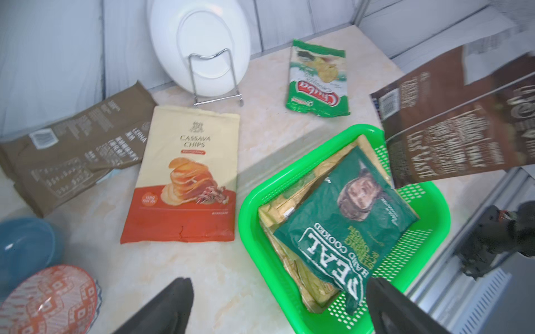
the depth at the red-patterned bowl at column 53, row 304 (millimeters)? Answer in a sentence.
In this image, the depth of the red-patterned bowl at column 53, row 304 is roughly 255 mm.
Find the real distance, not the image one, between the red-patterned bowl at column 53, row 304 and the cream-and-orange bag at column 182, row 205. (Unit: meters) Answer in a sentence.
The red-patterned bowl at column 53, row 304 and the cream-and-orange bag at column 182, row 205 sit about 0.199 m from each other.
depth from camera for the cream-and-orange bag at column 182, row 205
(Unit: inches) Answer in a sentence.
Looking through the camera, the cream-and-orange bag at column 182, row 205 is about 14.3 in away.
